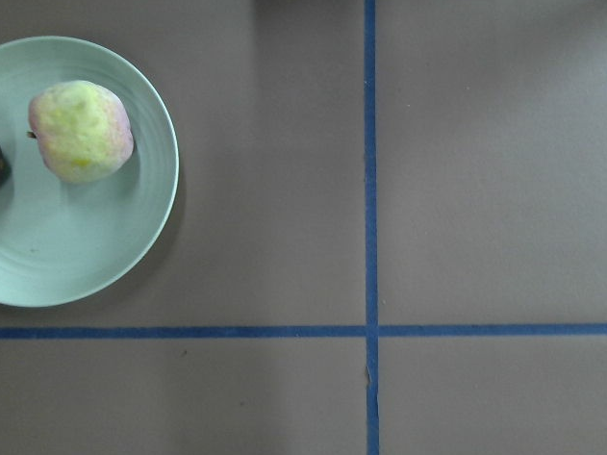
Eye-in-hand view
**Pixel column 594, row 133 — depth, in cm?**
39.7 centimetres

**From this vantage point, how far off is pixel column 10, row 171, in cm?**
38.9 centimetres

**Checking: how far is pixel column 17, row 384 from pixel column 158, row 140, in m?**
0.240 metres

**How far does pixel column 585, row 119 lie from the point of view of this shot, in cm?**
39.8 centimetres

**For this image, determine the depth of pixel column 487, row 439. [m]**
0.373 metres

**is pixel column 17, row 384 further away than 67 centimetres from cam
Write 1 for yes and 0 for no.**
0

